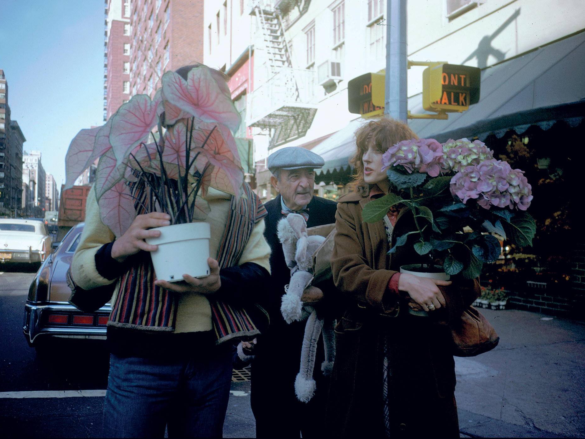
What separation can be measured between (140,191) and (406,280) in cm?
103

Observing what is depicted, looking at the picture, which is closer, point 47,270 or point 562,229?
point 47,270

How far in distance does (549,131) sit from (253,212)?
6.23 meters

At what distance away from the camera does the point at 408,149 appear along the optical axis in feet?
5.86

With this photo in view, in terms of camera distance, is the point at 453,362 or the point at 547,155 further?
the point at 547,155

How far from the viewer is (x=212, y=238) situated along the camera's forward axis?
174 centimetres

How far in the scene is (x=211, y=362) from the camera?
5.43ft

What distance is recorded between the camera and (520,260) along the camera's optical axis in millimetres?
8221

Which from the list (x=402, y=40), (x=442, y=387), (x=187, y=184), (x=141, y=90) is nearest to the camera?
(x=187, y=184)

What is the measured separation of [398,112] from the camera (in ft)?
15.6

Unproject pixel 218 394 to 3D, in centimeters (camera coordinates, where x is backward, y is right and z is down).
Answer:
(-166, -27, 63)

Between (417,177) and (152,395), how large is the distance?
123 centimetres

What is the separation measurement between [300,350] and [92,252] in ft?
4.62

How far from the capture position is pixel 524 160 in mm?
7697

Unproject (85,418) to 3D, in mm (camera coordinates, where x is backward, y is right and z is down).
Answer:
(-3922, -1770, 1693)

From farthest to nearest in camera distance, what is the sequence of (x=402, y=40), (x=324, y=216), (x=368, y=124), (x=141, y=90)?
(x=141, y=90)
(x=402, y=40)
(x=324, y=216)
(x=368, y=124)

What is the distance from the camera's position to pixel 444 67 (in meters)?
5.37

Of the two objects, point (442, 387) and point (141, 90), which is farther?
point (141, 90)

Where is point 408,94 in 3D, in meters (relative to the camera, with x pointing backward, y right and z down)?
(-9.47, 2.36, -2.53)

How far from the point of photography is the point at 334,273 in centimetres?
199

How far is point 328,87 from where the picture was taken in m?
13.0

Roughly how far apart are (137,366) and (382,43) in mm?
10457

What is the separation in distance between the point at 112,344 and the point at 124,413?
23 cm
